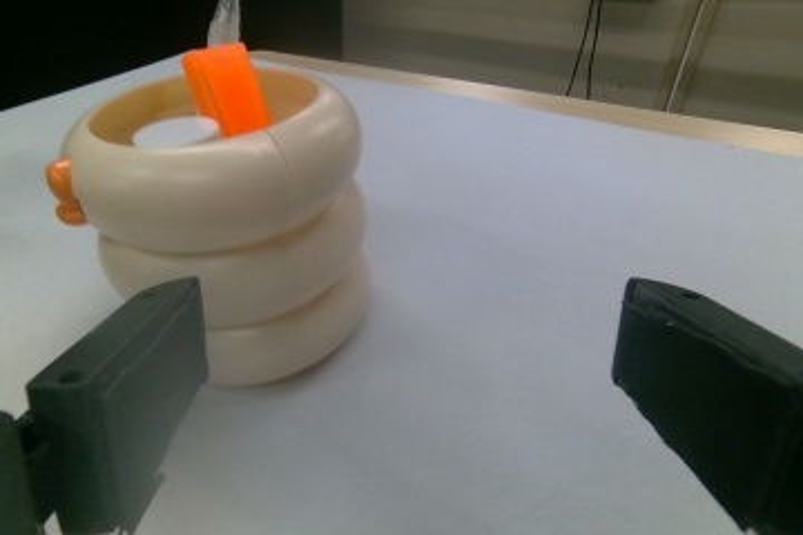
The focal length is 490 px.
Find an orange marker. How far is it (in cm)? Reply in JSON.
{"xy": [219, 70], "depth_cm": 17.1}
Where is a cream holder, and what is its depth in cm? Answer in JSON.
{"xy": [235, 210], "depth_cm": 13.8}
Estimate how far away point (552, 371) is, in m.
0.19
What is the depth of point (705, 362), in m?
0.07
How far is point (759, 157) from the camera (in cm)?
31.0
